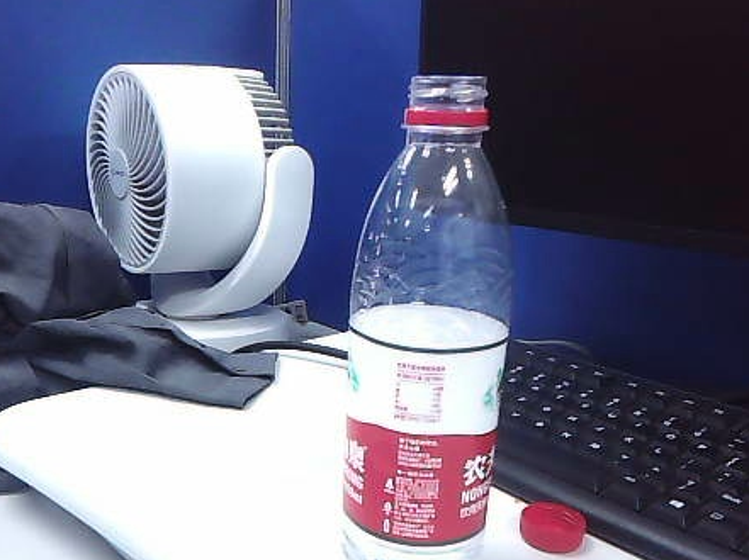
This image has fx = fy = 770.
The white desk fan @ (187,190) is approximately 232 millimetres in width.
To fit around the cap @ (552,528), the fingers should spread 32 millimetres.
Comparing the cap @ (552,528) and the white desk fan @ (187,190), the more distant object is the white desk fan.
